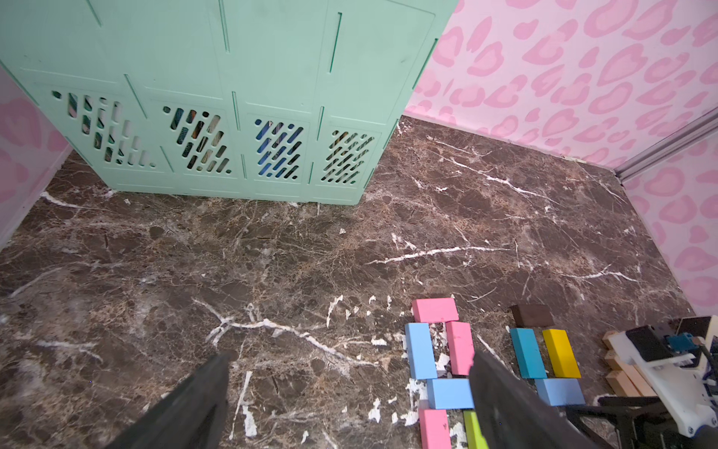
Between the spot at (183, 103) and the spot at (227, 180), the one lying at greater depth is the spot at (227, 180).
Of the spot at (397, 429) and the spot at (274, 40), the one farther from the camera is the spot at (397, 429).
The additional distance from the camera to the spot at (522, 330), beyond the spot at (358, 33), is 6.7 in.
